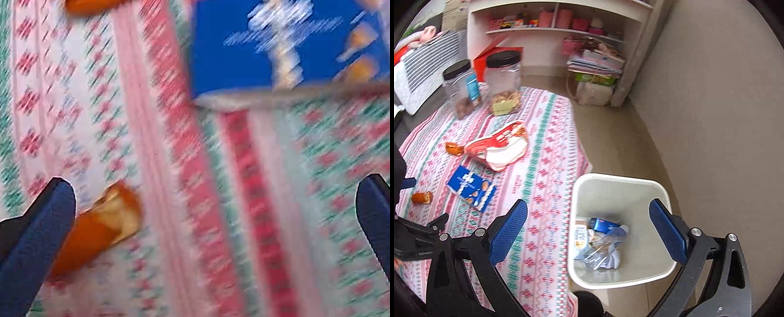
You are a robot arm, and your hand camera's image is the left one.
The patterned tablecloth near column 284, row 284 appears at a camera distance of 6.7 inches.
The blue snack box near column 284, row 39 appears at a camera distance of 6.3 inches.
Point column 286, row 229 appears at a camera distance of 6.8 inches.
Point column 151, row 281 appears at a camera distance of 7.5 inches.
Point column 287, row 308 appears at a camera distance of 6.6 inches.
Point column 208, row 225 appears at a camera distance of 7.2 inches.
